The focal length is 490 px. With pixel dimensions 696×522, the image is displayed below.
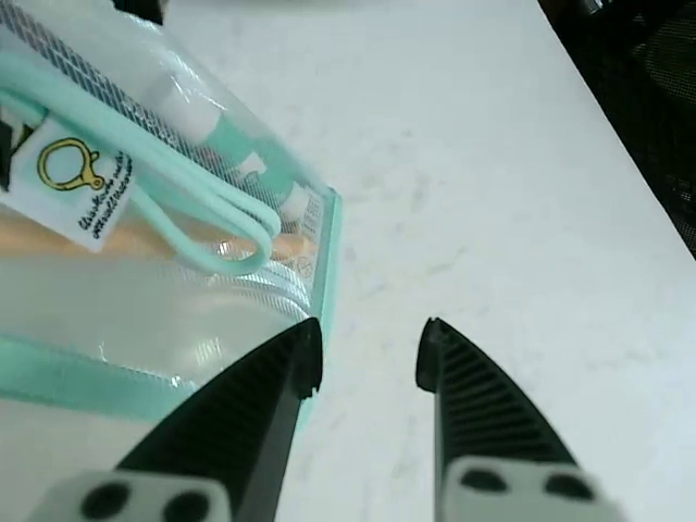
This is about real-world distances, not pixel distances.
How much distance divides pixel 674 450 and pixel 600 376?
74 mm

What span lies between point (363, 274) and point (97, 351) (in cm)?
13.1

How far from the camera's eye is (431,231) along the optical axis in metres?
0.298

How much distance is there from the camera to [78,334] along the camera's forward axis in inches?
7.37

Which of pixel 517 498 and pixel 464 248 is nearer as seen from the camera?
pixel 517 498

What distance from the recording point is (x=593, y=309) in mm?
339

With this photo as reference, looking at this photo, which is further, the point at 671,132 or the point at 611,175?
the point at 671,132

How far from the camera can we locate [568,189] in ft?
1.237

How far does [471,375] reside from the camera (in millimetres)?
109

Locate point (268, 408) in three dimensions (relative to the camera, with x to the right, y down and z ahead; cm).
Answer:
(-1.8, 3.0, 10.0)

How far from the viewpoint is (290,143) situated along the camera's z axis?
274 mm

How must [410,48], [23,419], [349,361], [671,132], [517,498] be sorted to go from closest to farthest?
[517,498], [23,419], [349,361], [410,48], [671,132]

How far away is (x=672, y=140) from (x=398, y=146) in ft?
1.532

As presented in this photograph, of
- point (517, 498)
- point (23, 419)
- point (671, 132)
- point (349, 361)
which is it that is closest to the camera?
point (517, 498)

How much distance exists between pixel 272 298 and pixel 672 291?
0.330m

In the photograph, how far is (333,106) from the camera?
0.299 meters

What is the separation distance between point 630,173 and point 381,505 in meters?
0.356

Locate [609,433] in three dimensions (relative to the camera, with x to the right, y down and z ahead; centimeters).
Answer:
(15.5, 10.7, 30.5)

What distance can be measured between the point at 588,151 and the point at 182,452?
413 mm

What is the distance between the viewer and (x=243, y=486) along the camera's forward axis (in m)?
0.079

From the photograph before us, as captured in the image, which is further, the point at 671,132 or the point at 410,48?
the point at 671,132

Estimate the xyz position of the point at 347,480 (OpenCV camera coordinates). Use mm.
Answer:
(-5, 99, 223)

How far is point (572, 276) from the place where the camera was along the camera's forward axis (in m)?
0.342
